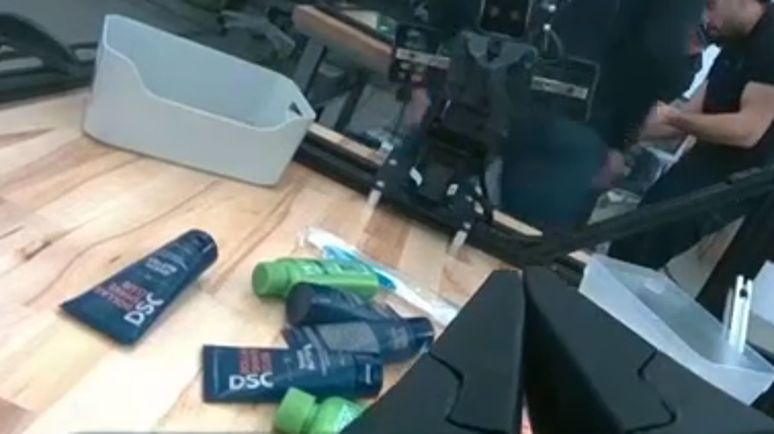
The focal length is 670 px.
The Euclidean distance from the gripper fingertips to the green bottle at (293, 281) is 39.8 cm.
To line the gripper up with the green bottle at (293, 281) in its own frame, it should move 13.5 cm left and 18.4 cm down.
